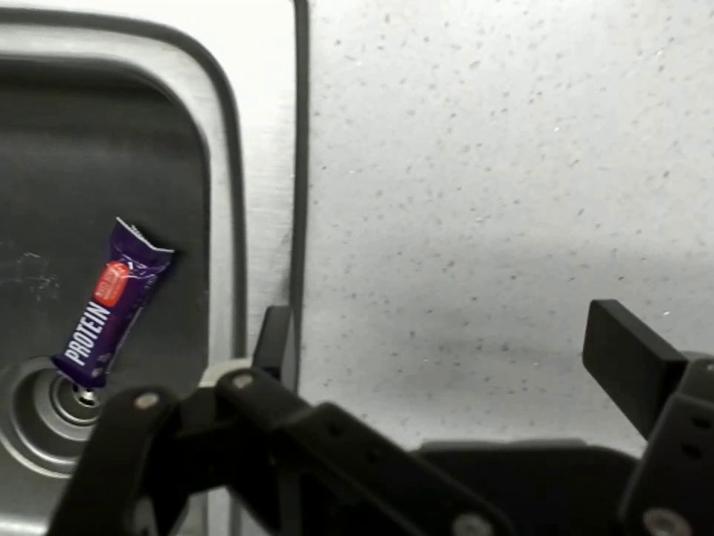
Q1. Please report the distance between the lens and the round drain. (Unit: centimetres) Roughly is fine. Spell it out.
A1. forty-nine centimetres

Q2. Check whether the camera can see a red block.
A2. no

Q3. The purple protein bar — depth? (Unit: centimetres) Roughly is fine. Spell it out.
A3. forty-one centimetres

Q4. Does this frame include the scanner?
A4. no

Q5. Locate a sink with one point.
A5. 268,171

